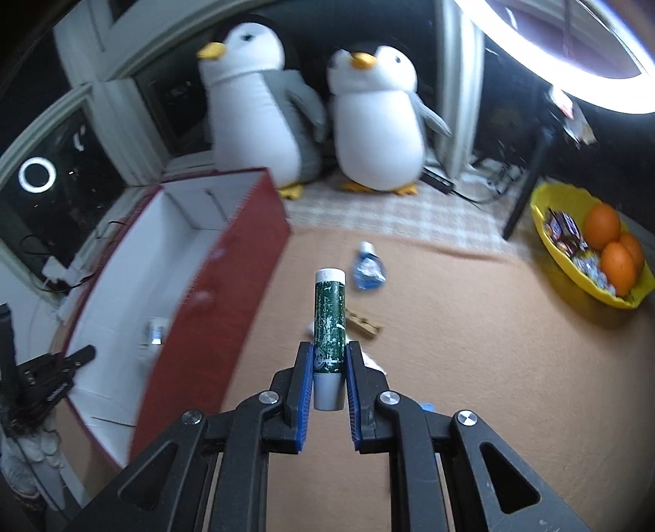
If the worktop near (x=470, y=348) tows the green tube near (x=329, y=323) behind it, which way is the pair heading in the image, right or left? right
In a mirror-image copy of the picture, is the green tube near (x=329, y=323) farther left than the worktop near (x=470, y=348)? no
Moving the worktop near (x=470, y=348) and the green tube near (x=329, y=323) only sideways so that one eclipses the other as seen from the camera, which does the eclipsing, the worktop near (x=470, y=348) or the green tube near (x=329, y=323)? the green tube
